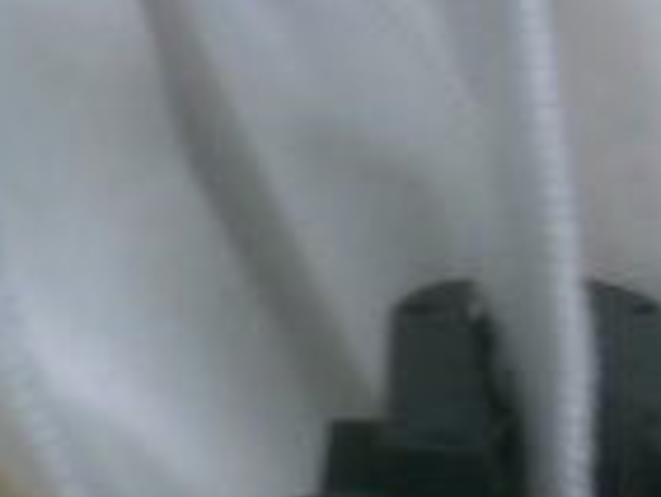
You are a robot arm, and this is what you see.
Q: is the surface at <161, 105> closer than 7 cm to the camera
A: nope
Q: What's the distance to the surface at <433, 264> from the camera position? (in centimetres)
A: 11.6 cm
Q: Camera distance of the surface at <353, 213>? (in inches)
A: 4.8 in
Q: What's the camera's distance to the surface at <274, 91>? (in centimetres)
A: 12.8 cm
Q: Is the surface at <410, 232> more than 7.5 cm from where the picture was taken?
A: yep
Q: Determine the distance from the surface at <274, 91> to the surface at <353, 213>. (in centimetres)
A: 1.9 cm
